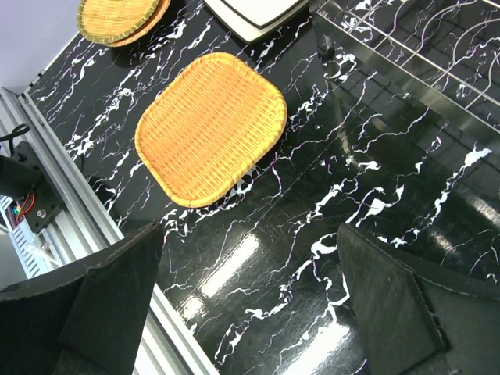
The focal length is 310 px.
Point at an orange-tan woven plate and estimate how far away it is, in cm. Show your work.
Location: (219, 116)
Edge pixels: (156, 180), (260, 76)
Apparent size = sqrt((260 - 156)^2 + (180 - 76)^2) = 147 px
Physical size: about 19.7 cm
Distance = focal length * physical size / apparent size = 310 * 19.7 / 147 = 41.5 cm
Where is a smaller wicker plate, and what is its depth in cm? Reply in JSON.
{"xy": [143, 30], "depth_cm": 52.4}
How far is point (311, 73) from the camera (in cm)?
40.9
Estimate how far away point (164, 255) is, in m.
0.41
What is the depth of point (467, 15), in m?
0.36
